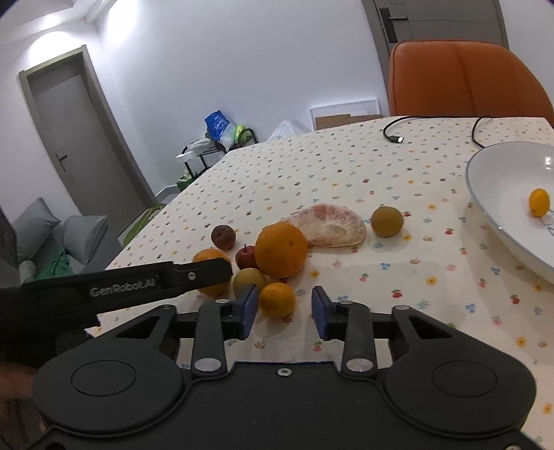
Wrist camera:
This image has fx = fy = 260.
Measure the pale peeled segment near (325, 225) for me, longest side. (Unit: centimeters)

8 cm

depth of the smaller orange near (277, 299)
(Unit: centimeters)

16 cm

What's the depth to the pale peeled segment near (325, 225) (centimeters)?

21 cm

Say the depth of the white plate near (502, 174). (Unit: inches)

7 in

